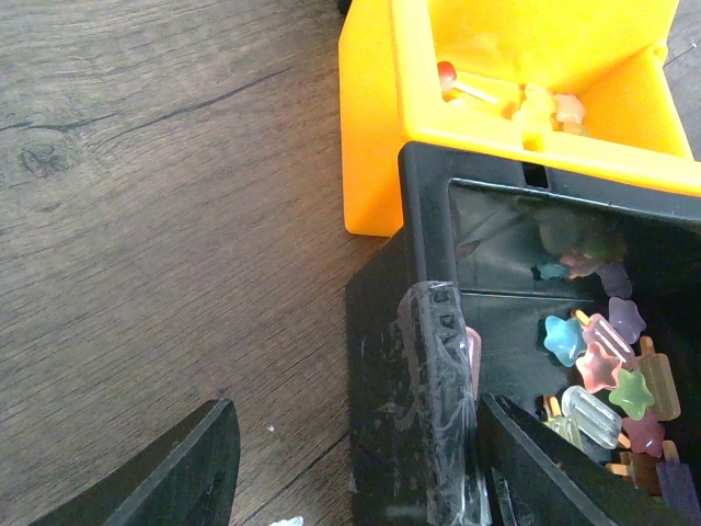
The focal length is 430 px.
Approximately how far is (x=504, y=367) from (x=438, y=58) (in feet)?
0.486

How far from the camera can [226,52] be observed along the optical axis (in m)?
0.184

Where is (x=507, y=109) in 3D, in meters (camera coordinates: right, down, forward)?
(0.079, -0.082, 0.222)

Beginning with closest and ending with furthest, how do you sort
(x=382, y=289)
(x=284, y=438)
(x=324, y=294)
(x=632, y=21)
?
(x=382, y=289), (x=284, y=438), (x=324, y=294), (x=632, y=21)

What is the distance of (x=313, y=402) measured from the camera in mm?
148

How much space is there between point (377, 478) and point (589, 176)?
10.0 cm

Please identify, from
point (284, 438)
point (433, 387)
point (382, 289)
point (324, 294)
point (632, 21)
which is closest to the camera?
point (433, 387)

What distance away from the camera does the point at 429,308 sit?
85 mm

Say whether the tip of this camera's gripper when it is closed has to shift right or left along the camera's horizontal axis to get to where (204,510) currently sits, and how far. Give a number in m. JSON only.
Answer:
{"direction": "left", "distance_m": 0.029}

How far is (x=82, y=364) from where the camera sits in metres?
0.129

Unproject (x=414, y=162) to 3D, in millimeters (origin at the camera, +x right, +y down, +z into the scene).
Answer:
(13, -23, 95)

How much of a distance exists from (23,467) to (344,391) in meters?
0.095

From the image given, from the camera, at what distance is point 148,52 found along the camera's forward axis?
172mm

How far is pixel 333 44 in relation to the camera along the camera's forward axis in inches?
8.09

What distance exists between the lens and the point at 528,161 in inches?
4.08

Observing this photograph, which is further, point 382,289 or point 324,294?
point 324,294

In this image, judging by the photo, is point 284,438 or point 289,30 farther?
point 289,30

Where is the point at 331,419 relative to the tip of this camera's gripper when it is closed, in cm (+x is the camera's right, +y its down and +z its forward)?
(-0.9, 1.8, 5.3)

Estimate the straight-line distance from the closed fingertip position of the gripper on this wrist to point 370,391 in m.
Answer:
0.032

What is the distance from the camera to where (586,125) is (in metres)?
0.232

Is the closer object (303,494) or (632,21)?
(303,494)

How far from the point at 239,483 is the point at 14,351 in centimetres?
7.7

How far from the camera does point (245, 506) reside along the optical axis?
131 millimetres

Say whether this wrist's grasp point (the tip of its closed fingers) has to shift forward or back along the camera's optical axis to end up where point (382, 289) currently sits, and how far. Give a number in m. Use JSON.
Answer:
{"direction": "forward", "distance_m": 0.024}

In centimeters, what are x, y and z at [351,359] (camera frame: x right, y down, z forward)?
(-0.1, 3.3, 15.2)

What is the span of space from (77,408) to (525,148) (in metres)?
0.144

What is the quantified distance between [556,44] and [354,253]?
0.467 ft
